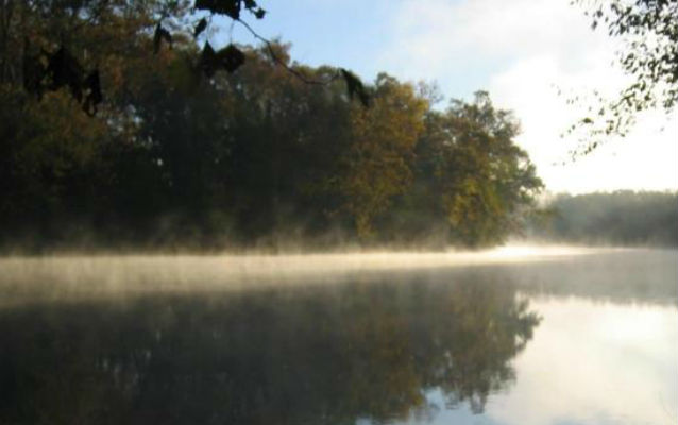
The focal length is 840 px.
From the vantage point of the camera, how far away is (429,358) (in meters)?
11.4

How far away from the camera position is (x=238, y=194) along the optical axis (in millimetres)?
45969

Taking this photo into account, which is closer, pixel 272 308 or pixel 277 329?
pixel 277 329

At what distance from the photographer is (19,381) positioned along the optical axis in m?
9.49

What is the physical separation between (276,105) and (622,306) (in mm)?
32820

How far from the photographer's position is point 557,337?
13.7 m

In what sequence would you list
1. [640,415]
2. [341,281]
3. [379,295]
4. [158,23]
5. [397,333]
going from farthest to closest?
[341,281], [379,295], [397,333], [640,415], [158,23]

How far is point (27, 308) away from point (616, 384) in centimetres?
1293

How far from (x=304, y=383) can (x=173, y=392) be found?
1.49 m

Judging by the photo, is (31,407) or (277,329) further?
(277,329)

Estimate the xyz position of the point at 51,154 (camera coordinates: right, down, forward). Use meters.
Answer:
(-11.37, -2.29, 33.22)

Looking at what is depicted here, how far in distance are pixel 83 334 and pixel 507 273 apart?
75.3ft

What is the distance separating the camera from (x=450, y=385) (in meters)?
9.30

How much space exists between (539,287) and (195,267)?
16296 mm

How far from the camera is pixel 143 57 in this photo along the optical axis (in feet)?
119

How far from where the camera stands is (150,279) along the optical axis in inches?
1143

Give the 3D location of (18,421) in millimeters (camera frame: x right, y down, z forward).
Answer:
(-2854, 1860, 7484)

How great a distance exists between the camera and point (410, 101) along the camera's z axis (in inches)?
1938

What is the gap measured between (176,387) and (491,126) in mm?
51871

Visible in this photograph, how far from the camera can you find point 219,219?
44.0 m

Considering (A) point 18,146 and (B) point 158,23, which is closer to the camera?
(B) point 158,23

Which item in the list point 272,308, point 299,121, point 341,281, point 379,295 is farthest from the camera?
point 299,121

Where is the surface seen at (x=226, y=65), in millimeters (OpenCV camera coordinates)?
(-367, -482, 2754)
